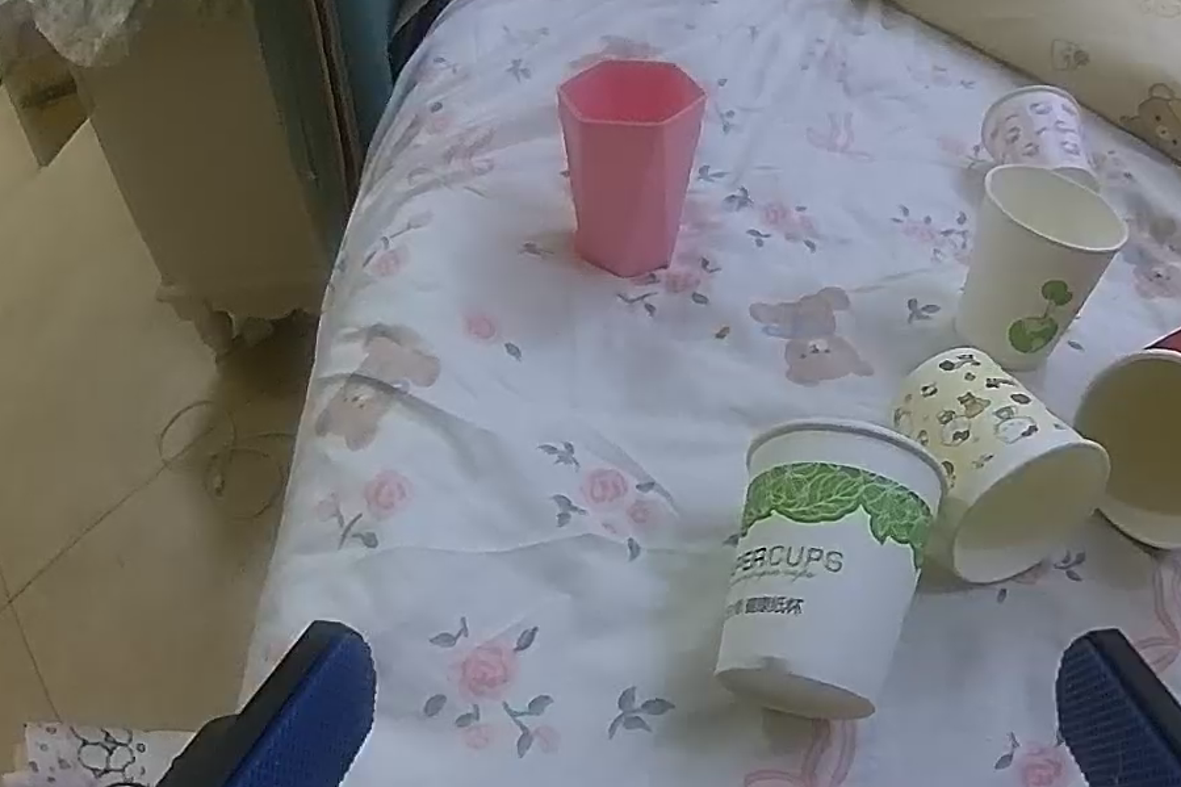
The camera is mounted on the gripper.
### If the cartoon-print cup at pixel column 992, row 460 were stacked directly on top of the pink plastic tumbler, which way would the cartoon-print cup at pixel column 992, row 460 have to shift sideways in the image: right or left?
Left

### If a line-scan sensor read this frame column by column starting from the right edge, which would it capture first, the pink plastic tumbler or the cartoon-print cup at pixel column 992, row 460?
The cartoon-print cup

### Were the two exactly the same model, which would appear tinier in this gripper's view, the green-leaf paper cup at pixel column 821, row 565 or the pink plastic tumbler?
The pink plastic tumbler

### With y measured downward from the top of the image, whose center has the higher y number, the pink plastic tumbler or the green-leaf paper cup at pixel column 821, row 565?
The green-leaf paper cup

